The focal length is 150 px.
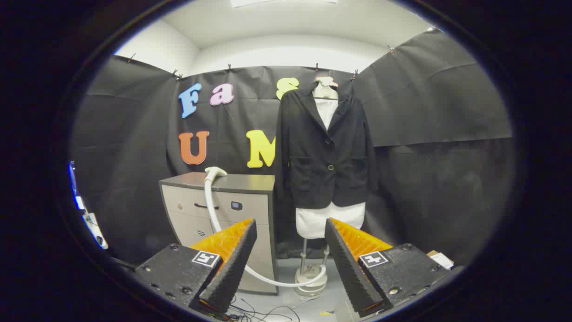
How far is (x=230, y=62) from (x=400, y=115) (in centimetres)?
148.6

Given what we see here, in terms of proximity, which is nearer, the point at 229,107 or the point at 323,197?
the point at 323,197

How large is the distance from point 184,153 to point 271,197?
3.267 ft

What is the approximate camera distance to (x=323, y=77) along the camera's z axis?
1148 millimetres

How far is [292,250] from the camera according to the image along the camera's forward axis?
108.2cm

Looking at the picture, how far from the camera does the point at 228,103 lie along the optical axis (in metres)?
1.074

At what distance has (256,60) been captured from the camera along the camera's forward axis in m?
1.075

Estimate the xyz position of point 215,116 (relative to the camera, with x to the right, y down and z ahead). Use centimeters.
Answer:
(-57.4, -40.9, 107.0)

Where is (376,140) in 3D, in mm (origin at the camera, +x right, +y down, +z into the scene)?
(610, -166, 875)

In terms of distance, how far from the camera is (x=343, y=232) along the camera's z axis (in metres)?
0.112

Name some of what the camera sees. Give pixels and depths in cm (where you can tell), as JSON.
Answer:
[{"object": "white mannequin", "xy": [312, 222], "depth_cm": 57.2}, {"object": "black blazer", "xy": [325, 150], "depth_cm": 62.3}, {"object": "grey floor", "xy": [313, 306]}, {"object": "grey cabinet", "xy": [224, 215], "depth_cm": 52.3}]

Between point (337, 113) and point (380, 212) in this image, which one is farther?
point (380, 212)

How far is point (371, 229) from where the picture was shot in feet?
3.042

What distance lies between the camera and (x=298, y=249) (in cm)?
108.0

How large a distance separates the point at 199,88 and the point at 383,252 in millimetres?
1522

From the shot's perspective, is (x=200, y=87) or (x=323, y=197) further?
(x=200, y=87)

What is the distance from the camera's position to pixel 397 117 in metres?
0.673

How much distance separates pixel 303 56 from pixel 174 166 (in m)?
1.658
